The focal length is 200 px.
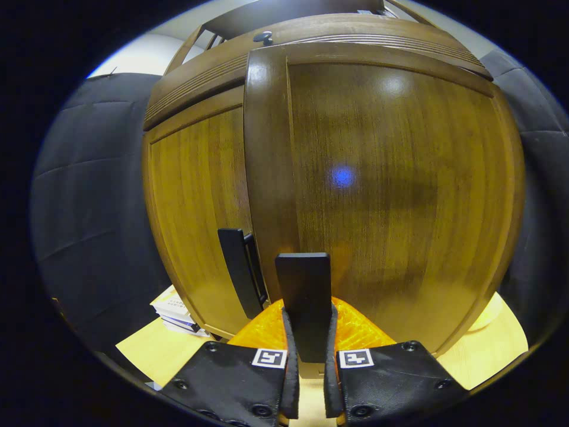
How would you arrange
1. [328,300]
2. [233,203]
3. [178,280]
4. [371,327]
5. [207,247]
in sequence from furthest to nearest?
[178,280], [207,247], [233,203], [328,300], [371,327]

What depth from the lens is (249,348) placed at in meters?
0.069

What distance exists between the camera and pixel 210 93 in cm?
19.5

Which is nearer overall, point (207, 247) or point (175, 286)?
point (207, 247)

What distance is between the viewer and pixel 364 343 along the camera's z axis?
70 millimetres

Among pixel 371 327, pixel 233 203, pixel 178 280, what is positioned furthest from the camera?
pixel 178 280

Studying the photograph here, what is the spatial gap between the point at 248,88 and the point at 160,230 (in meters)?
0.302

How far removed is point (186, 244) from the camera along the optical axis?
27.6 centimetres

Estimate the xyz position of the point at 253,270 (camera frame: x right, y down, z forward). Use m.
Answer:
(-0.034, 0.068, 0.194)

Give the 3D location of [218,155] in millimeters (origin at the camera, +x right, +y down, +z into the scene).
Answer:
(-80, -77, 208)

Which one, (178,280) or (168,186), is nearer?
(168,186)

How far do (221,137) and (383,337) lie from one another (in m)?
0.252

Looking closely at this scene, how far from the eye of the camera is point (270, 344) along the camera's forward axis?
7.8 centimetres

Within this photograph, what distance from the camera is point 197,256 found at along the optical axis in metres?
0.274

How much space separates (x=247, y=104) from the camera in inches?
5.36

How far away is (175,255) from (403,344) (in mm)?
357

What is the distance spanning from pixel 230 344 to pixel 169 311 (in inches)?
20.58

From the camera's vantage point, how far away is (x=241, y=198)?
0.688 ft

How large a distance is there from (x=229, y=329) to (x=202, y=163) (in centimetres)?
37.0

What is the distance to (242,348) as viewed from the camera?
2.71 inches

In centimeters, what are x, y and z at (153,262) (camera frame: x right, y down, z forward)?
(-71.9, 28.5, 82.6)

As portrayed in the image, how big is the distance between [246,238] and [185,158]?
0.157 m

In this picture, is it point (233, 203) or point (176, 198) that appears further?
point (176, 198)
